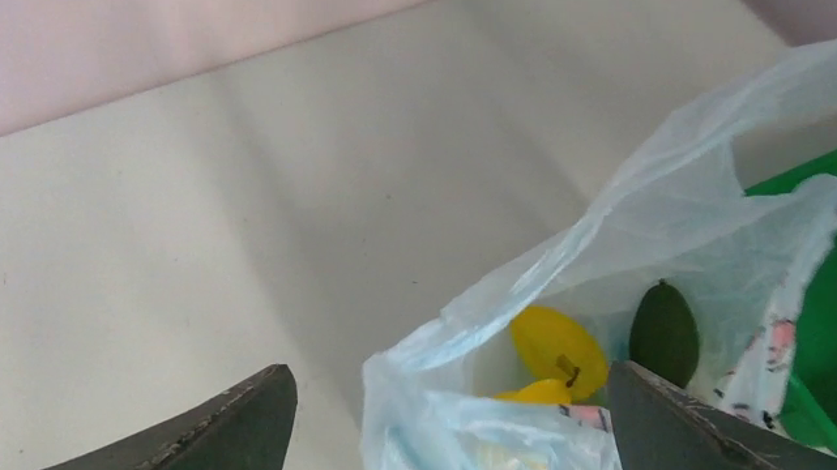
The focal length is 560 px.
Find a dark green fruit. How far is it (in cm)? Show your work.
Pixel: (665, 327)
Edges: (636, 313), (698, 350)
Apparent size = √((698 − 636)² + (350 − 313)²) = 72 px
Physical size ≈ 6.0 cm
Depth = focal length × physical size / apparent size = 560 × 6.0 / 72 = 46.7 cm
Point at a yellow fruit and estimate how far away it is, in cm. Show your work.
Pixel: (556, 346)
Edges: (535, 375), (582, 328)
Apparent size = √((582 − 535)² + (375 − 328)²) = 66 px
Physical size ≈ 5.7 cm
Depth = focal length × physical size / apparent size = 560 × 5.7 / 66 = 48.4 cm
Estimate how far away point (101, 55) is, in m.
0.576
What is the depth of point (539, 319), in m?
0.481
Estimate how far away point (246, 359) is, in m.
0.505
